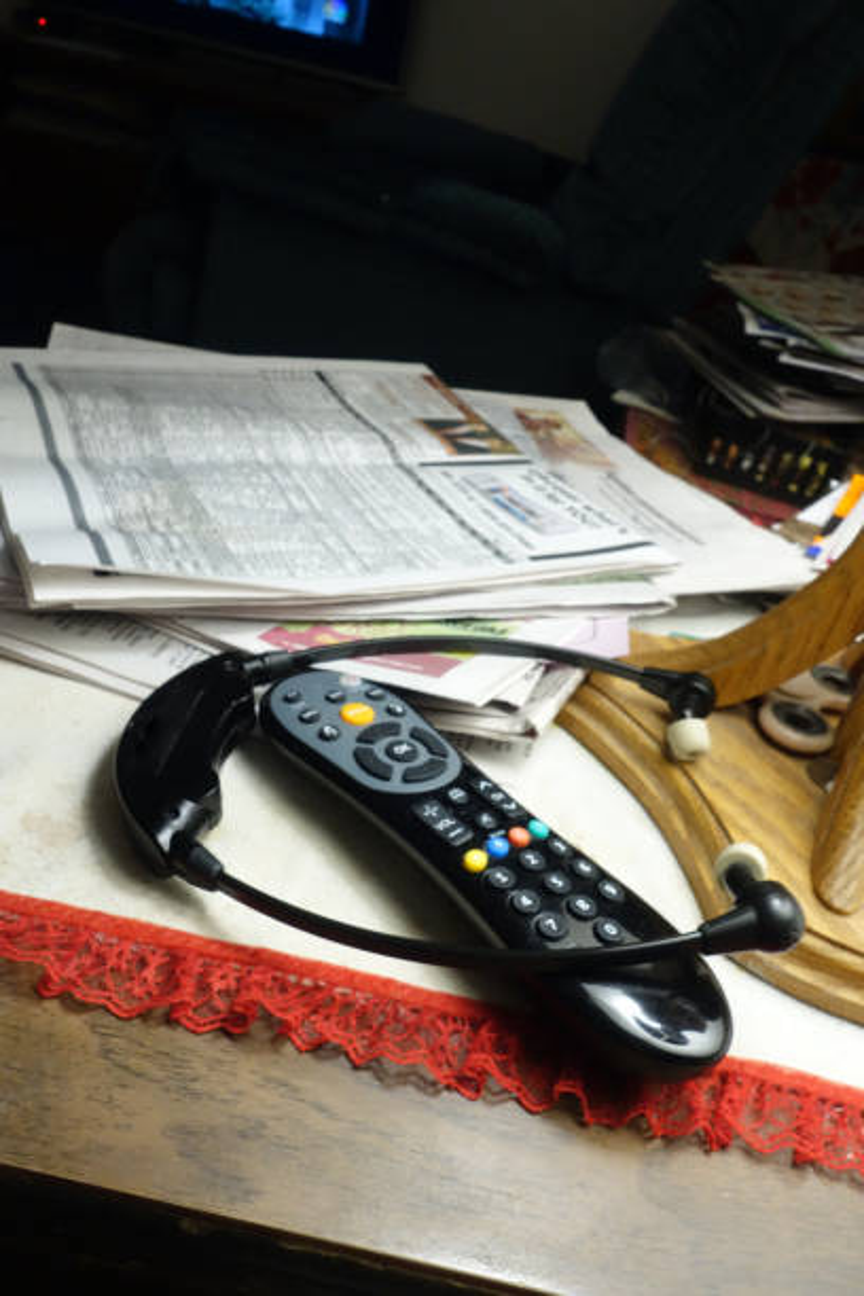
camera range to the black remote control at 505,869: 425 mm.
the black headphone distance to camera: 475 mm.
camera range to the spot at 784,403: 846 mm.
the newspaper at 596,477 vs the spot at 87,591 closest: The spot at 87,591.
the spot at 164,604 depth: 521 mm.
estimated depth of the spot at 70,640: 518 mm.
